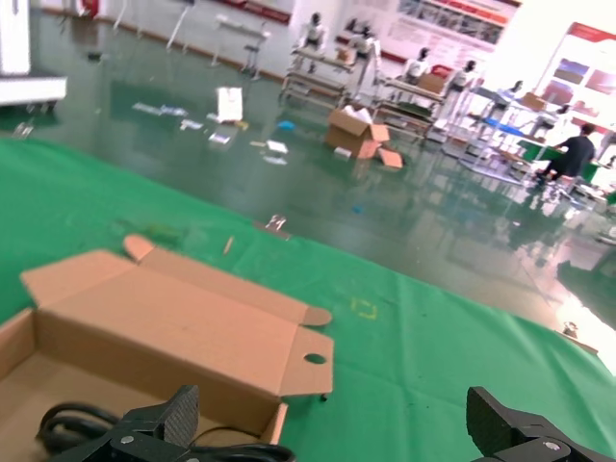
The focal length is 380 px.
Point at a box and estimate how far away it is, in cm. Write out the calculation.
Pixel: (349, 134)
Edge pixels: (329, 127), (379, 145)
Size in the image = √((379 - 329)² + (145 - 127)²) = 53 px
True size ≈ 61.8 cm
Depth = focal length · true size / size in the image = 380 · 61.8 / 53 = 443.1 cm
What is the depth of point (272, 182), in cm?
314.4
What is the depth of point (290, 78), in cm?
585.1
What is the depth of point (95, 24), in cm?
592.5
